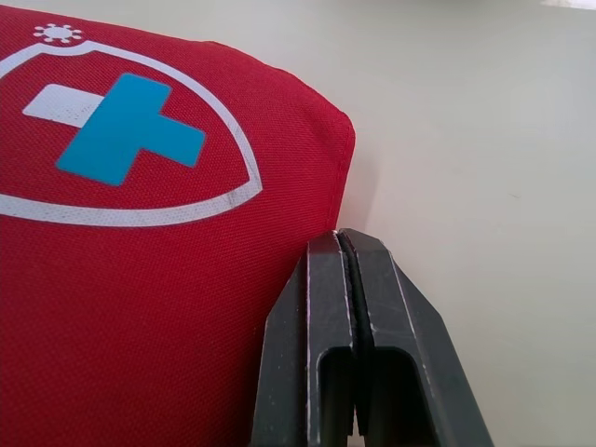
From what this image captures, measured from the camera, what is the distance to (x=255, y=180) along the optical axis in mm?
101

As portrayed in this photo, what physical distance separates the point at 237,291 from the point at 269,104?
0.215ft

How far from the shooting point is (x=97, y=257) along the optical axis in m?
0.077

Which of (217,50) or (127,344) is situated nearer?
(127,344)

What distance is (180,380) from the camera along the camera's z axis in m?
0.070

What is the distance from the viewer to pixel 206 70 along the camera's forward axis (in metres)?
0.119

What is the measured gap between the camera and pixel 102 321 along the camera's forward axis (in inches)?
2.81

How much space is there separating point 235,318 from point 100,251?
3.2 centimetres

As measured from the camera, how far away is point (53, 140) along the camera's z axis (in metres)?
0.090

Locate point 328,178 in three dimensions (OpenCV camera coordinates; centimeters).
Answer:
(0.9, -1.4, 11.5)

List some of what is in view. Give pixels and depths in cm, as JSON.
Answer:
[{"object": "blue-cross shield", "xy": [126, 129], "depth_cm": 9.8}]

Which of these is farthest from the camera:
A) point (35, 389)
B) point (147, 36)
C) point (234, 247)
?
point (147, 36)

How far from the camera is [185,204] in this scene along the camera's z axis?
3.54 inches

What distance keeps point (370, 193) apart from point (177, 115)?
7.4 centimetres

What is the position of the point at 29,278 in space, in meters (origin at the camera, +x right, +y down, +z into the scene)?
(-0.054, 0.011, 0.072)

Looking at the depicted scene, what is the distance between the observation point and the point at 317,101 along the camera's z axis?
0.129 meters

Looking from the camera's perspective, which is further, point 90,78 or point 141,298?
point 90,78
